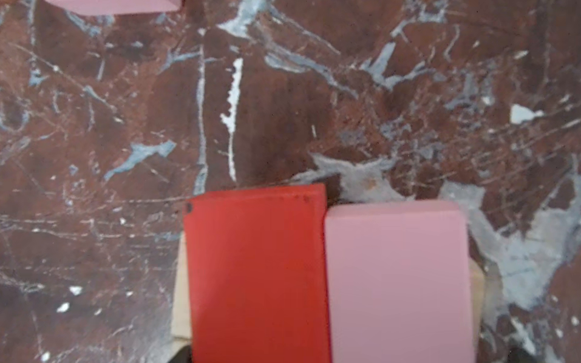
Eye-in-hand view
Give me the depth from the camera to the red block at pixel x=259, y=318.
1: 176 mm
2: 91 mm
2
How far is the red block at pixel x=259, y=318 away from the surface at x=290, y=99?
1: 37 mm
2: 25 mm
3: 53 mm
3
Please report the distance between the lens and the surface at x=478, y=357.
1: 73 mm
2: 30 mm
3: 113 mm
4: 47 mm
3
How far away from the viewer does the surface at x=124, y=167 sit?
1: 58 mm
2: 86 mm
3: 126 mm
3
